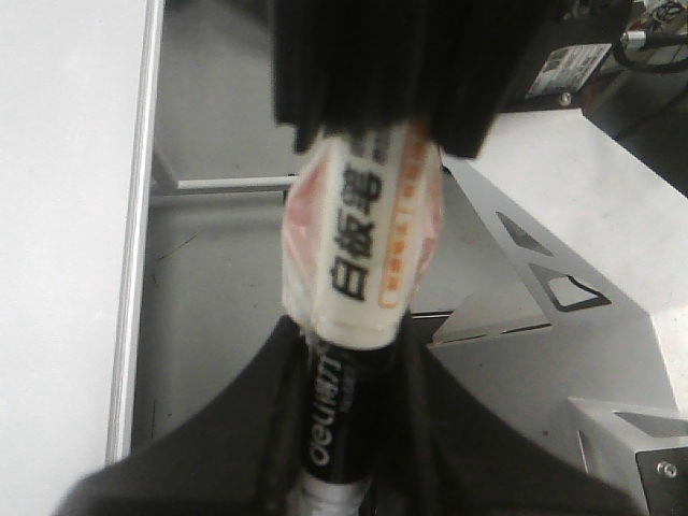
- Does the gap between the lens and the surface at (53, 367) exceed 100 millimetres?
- yes
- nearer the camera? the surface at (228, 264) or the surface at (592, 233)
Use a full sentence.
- Of the surface at (592, 233) and the surface at (228, 264), the one nearer the lens is the surface at (592, 233).
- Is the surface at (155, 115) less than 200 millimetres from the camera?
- no
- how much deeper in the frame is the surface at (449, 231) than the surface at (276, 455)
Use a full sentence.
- Along the optical axis, the surface at (449, 231) is offset behind the surface at (276, 455) by 1171 millimetres.
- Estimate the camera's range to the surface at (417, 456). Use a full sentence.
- From the viewpoint of this photo, the surface at (417, 456) is 70 millimetres away.
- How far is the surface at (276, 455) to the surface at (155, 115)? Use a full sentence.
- The 3D distance between the surface at (276, 455) and the surface at (155, 115) comes to 446 millimetres.
